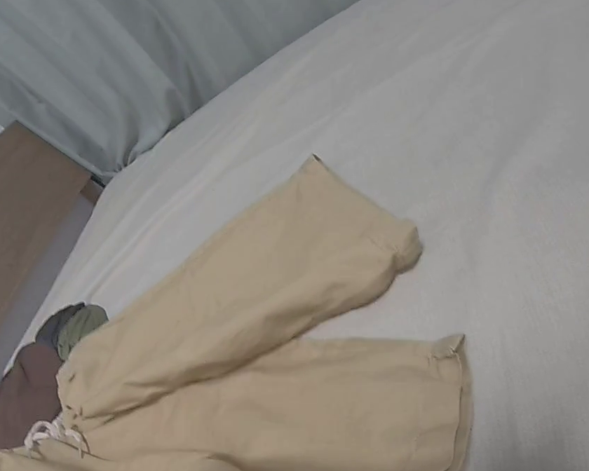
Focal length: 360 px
Of point (x=388, y=333) and point (x=355, y=132), the one with the larger depth is point (x=355, y=132).
Looking through the camera, point (x=179, y=109) is about 1262 mm away.
Along the camera's viewing axis, point (x=487, y=232) is 255 mm out.
In this image, the depth of point (x=424, y=450) is roughly 163 mm.
The direct distance between point (x=388, y=333) and point (x=424, y=450) works out to 91 mm.
